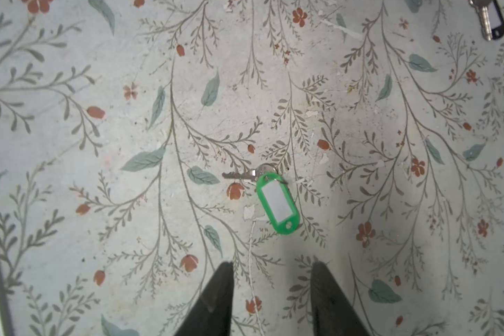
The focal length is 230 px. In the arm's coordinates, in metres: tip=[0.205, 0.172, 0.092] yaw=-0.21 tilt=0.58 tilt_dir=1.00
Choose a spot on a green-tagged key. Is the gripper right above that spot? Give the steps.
Green-tagged key: pixel (277, 202)
Going straight down, the gripper lands at: (245, 221)
Offset right in the image ≈ 0.024 m
Offset up in the image ≈ 0.013 m
Image right, in the arm's axes = (cos(yaw), sin(yaw)) = (cos(-0.21), sin(-0.21)) = (0.978, -0.208)
Image up, in the arm's axes = (-sin(yaw), cos(yaw)) = (0.208, 0.978)
Move = offset right × image right + offset up × image up = 0.024 × (0.978, -0.208) + 0.013 × (0.208, 0.978) = (0.026, 0.008) m
Target = tip + move = (0.205, 0.172) + (0.026, 0.008) = (0.231, 0.180) m
Length of the move = √(0.026² + 0.008²) = 0.027 m
Lined up (within 0.02 m)? 0.027 ≥ 0.02, so no
